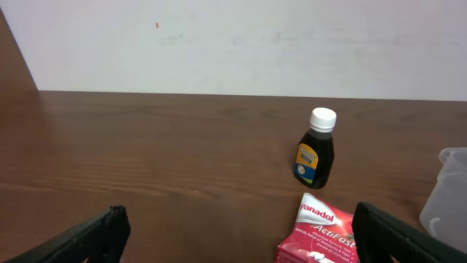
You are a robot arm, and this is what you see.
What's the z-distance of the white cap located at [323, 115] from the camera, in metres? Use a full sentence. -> The white cap located at [323, 115] lies at roughly 0.287 m from the camera.
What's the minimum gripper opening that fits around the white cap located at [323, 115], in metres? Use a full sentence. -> The white cap located at [323, 115] is approximately 0.029 m in width.
